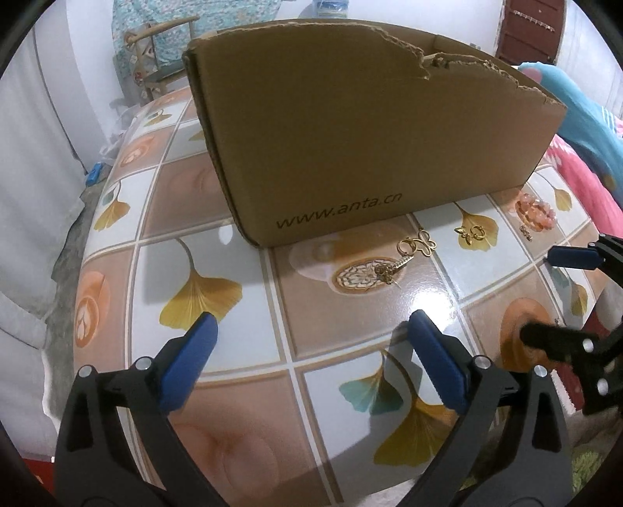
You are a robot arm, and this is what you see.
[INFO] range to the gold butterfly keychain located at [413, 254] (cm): 14
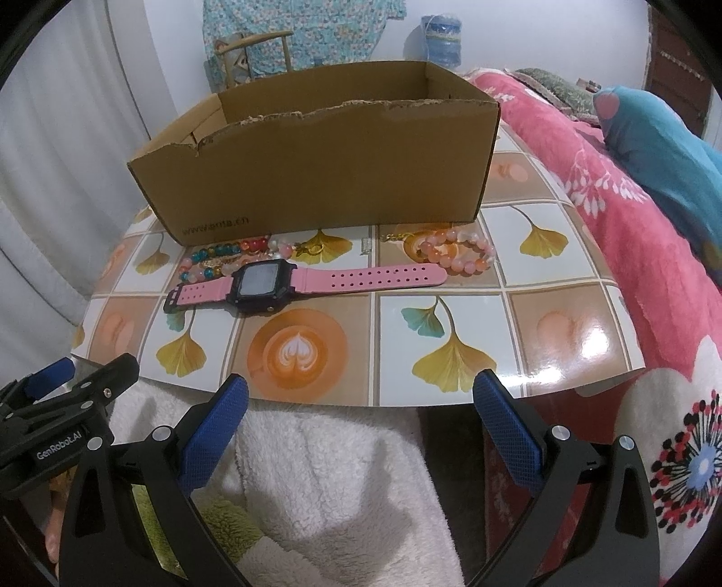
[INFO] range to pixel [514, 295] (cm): 19
